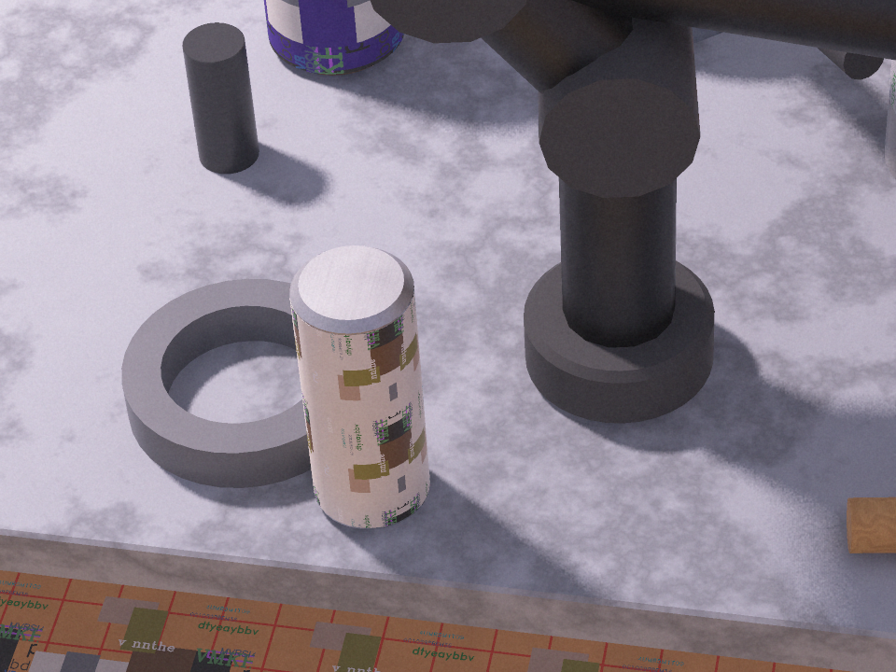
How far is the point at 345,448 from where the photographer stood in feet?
4.07

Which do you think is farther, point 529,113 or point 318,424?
point 529,113

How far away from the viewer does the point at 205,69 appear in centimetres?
140.4

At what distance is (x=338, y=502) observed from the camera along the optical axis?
1269 mm

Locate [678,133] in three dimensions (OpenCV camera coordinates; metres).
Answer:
(0.097, -0.086, 1.196)

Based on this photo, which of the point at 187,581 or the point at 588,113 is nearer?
the point at 588,113

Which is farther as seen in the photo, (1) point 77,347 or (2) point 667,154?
(1) point 77,347

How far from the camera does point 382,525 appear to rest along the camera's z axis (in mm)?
1275

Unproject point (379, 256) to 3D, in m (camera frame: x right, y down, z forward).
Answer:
(-0.029, -0.034, 1.213)

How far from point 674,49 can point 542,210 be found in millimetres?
233

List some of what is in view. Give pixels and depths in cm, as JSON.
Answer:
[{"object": "cylinder", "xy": [221, 97], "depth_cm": 141.7}]

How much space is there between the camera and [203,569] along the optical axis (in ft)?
4.21

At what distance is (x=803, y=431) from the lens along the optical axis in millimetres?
1310

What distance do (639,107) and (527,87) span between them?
308mm

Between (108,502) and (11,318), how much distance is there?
0.14 meters

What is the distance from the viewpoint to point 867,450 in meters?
1.30

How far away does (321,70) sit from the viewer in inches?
58.84

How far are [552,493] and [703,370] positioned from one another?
3.73 inches
